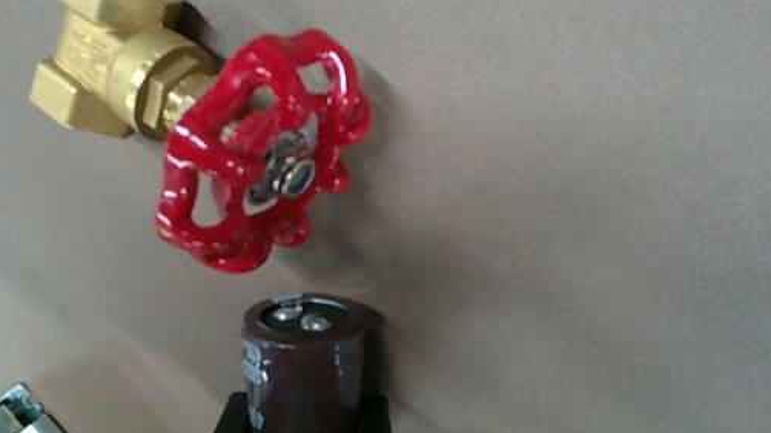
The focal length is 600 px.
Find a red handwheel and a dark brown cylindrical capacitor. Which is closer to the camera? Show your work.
Red handwheel: pixel (275, 160), depth ≈ 10.9 cm
Dark brown cylindrical capacitor: pixel (303, 340), depth ≈ 13.2 cm
Comparison: 10.9 < 13.2
Closer to the camera: red handwheel
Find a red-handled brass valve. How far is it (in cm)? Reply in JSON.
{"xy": [252, 129], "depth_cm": 10.1}
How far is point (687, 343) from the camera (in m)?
0.132
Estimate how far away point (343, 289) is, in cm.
15.1
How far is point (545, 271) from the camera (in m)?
0.136
